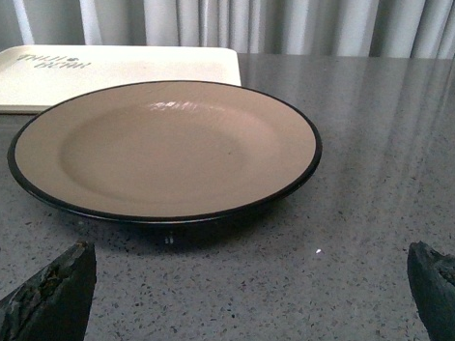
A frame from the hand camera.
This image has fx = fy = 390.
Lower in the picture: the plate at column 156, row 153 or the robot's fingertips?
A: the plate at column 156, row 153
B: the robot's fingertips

B

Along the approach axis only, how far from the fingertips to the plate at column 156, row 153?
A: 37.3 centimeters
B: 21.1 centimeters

B

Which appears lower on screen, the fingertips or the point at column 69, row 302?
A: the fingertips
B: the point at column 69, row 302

B

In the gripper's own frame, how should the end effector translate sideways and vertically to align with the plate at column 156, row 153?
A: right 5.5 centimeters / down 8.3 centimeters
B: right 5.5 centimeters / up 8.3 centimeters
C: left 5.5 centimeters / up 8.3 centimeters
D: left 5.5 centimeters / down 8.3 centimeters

D

